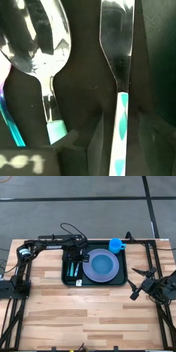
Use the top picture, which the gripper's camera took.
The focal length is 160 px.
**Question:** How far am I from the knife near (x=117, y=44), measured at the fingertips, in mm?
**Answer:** 49 mm

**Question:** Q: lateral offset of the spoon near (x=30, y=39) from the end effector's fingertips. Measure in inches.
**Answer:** left: 2.1 in

